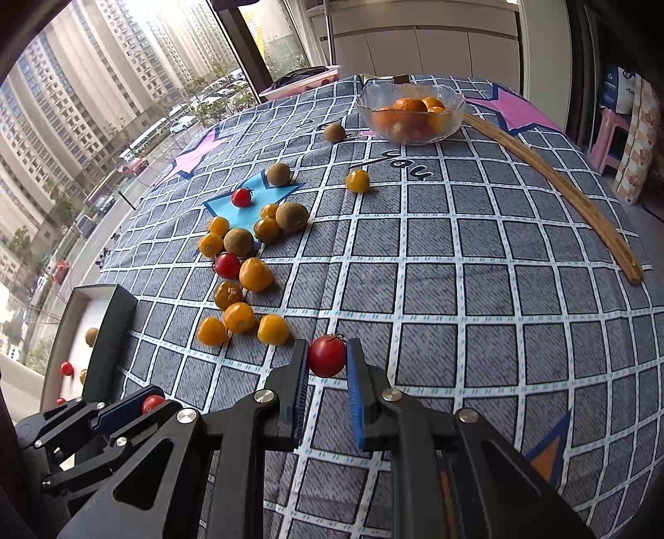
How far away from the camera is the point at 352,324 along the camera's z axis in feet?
0.504

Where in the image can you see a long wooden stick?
(565, 184)

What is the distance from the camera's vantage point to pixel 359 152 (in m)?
0.254

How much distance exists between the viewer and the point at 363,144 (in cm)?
25.9

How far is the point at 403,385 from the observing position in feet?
0.413

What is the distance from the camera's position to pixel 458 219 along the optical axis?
17.1cm

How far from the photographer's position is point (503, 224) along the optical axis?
156 mm

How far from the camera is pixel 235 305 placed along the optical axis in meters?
0.165

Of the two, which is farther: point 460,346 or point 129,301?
point 129,301

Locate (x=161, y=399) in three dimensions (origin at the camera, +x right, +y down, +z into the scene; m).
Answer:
(-0.106, 0.075, 0.128)

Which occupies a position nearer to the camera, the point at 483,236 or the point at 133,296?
the point at 483,236

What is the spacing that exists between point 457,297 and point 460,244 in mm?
43

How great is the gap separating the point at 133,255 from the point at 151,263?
66 millimetres

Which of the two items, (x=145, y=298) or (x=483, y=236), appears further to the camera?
(x=145, y=298)

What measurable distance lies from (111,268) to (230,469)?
420 millimetres

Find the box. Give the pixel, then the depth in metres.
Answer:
(110,332), 0.196 metres

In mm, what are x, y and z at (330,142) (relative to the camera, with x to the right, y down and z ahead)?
(7, -172, 278)

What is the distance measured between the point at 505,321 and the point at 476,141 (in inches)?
8.45

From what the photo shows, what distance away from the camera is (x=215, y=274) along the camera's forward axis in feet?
0.703
